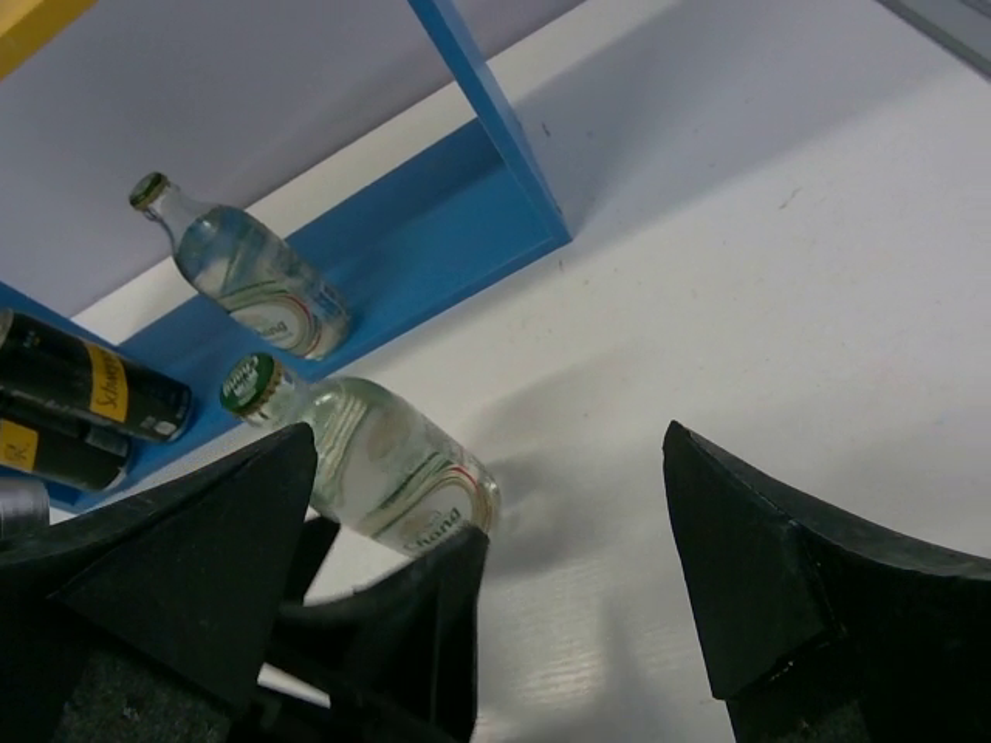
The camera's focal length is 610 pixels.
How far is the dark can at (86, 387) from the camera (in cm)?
46.4
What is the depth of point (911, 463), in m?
0.265
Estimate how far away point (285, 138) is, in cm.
66.7
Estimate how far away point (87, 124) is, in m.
0.622
